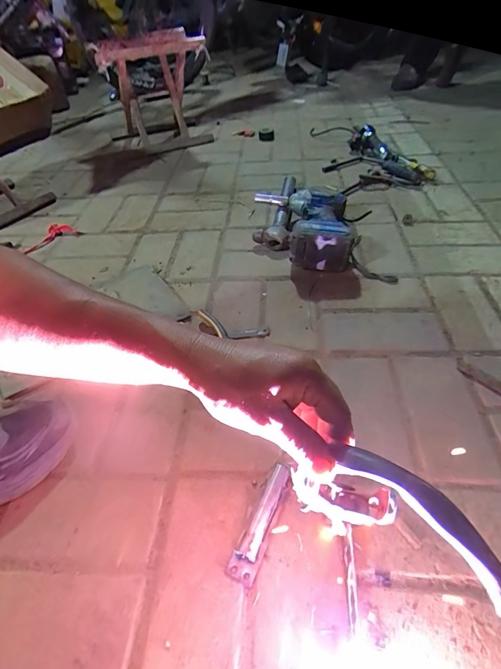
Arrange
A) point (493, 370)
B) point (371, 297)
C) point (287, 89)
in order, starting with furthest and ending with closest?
point (287, 89), point (371, 297), point (493, 370)

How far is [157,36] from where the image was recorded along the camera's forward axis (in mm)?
1101

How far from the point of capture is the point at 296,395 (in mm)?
243

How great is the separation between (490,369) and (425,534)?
0.269 m

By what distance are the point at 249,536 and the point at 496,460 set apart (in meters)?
0.308

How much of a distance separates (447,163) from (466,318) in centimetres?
73.6

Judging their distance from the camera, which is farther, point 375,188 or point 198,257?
point 375,188

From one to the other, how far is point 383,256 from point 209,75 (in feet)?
5.606

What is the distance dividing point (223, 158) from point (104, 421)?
3.045ft

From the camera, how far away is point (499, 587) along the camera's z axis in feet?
0.670

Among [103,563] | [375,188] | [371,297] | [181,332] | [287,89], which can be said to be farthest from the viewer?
[287,89]

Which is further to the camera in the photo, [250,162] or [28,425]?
[250,162]

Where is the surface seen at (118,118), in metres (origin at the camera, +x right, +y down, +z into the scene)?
(-0.495, -0.810, 1.363)

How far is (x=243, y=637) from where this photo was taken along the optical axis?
336 mm

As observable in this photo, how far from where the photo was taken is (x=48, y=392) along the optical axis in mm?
547

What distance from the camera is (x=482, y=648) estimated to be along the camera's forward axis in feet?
1.061

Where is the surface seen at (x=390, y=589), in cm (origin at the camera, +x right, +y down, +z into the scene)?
(13.6, 24.9, 35.6)

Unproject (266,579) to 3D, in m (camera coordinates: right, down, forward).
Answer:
(0.016, 0.247, 0.368)

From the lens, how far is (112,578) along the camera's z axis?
374mm

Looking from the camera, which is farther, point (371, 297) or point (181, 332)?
point (371, 297)

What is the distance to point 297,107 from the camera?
152.8 centimetres

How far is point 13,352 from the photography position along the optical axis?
0.289m

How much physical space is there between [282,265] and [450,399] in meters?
0.381
